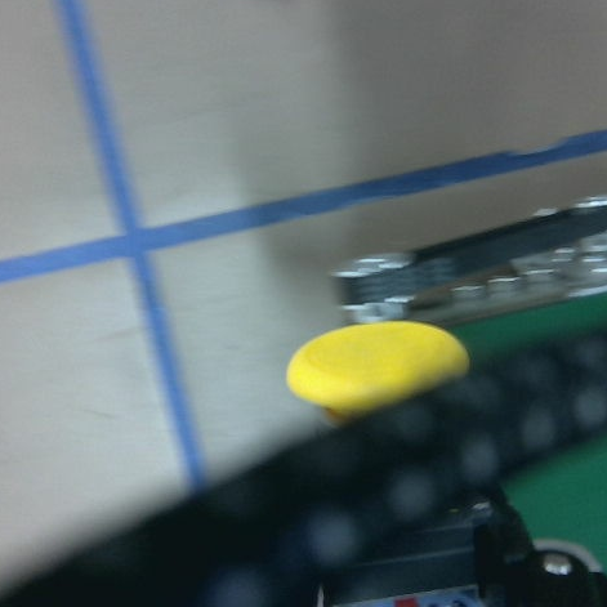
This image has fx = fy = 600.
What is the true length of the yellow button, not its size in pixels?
Probably 0.047 m.
